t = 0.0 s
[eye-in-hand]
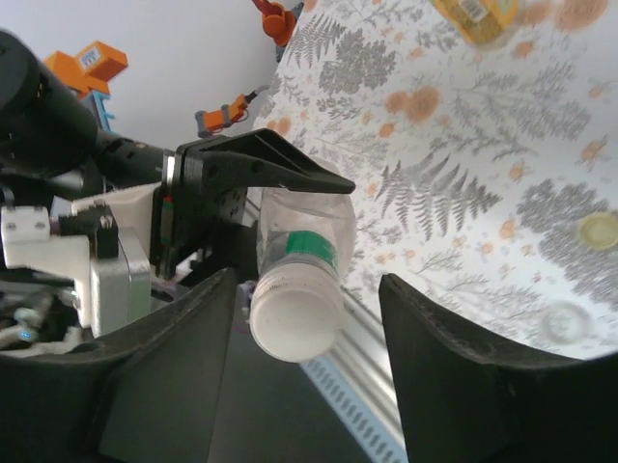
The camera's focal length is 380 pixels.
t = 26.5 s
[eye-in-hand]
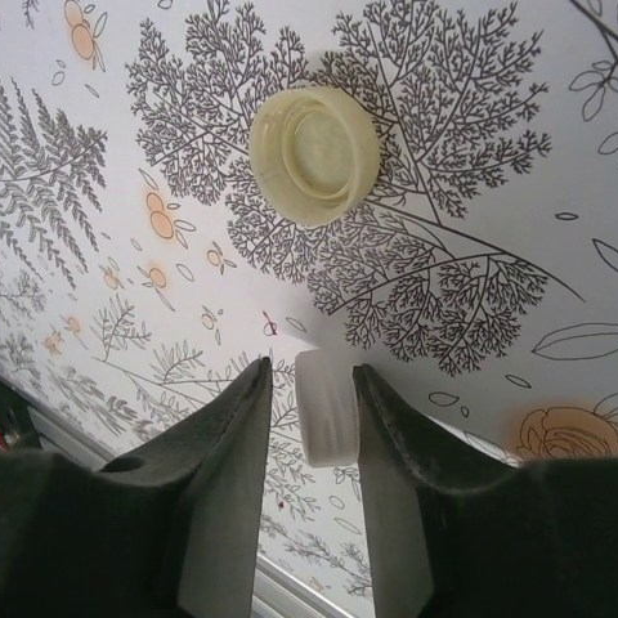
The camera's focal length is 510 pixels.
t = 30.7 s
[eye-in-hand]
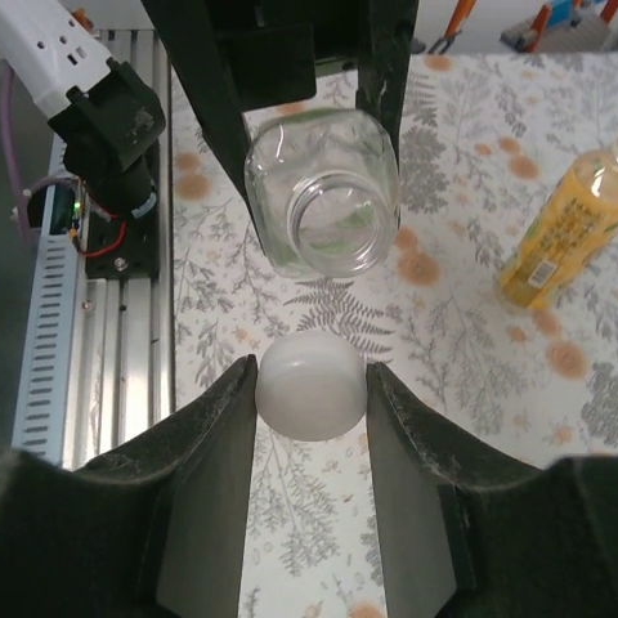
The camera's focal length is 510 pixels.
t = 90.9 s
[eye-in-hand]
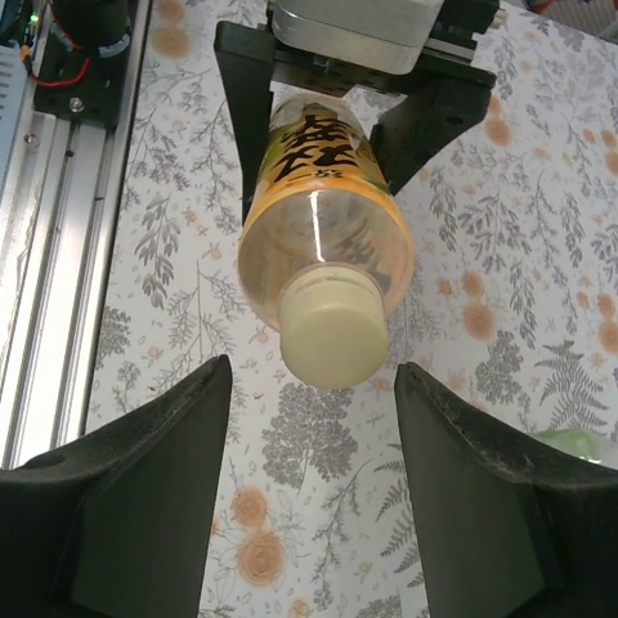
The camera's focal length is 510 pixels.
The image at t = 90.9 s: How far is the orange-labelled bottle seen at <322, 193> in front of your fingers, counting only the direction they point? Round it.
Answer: Approx. 5 cm.
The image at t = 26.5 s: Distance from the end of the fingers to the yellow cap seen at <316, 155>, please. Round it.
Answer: Approx. 6 cm.
